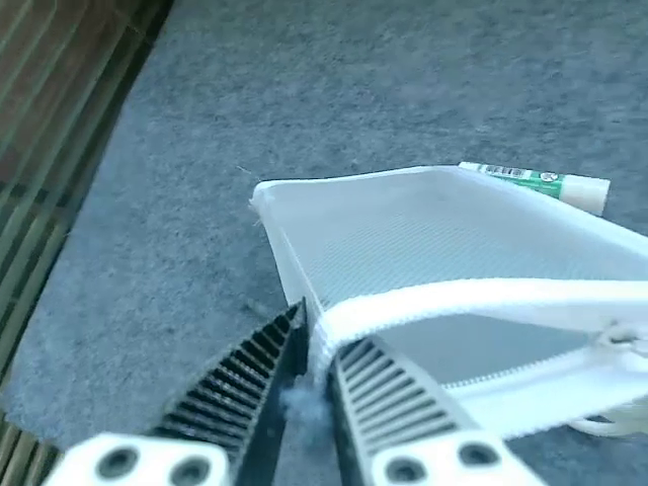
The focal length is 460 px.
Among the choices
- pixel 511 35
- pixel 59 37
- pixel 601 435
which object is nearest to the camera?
pixel 601 435

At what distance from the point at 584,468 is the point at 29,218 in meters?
0.52

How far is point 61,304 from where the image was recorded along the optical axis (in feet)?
1.39

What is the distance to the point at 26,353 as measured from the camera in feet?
1.38

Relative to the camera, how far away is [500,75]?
307 mm

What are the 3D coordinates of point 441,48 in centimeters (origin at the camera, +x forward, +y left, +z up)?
(33.4, -8.9, 13.6)

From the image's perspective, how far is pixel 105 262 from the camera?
41.5 cm

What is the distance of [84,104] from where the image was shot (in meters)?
0.51

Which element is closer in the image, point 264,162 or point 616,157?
point 616,157

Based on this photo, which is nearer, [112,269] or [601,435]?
[601,435]

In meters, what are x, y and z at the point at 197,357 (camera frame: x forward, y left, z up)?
(0.339, 0.090, -0.090)

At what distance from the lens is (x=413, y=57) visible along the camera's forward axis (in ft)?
1.12

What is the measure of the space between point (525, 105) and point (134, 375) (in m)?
0.34

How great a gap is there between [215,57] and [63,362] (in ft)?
1.02

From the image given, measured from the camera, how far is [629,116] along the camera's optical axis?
26.3 cm

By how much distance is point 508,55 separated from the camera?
30.9 cm

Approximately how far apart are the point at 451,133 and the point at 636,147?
10.5 cm
